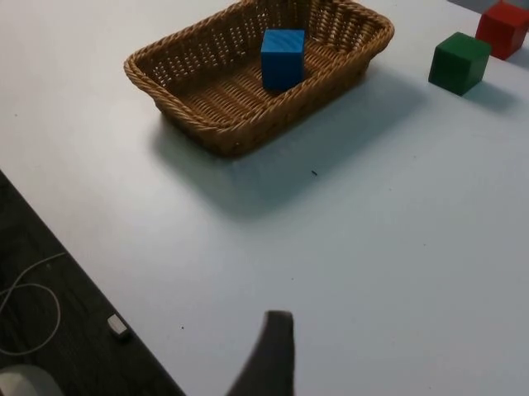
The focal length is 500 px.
How wide is the green cube at pixel [461, 55] where the fingers would close on it? Give it in m. Around 0.064 m.
Calculate the distance from the basket at pixel [199, 73] to the green cube at pixel [461, 55]. Give it in m. Around 0.322 m.
From the camera, how far is the red cube at pixel [504, 24]? Give it in m. Around 0.651 m.
